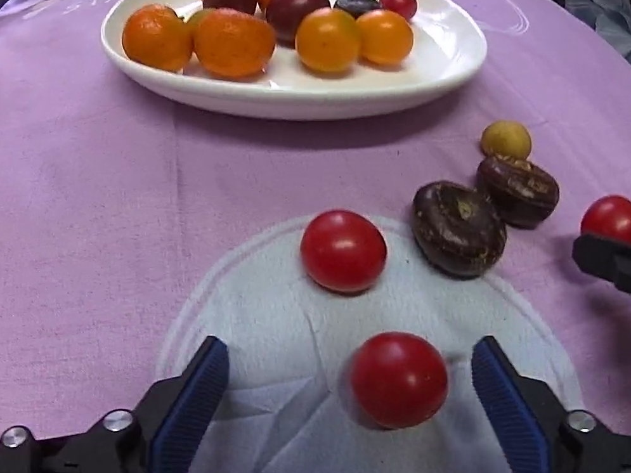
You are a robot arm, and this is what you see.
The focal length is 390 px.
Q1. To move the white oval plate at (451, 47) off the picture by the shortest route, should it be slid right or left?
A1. right

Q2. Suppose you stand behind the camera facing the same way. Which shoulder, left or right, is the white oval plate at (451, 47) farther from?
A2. left

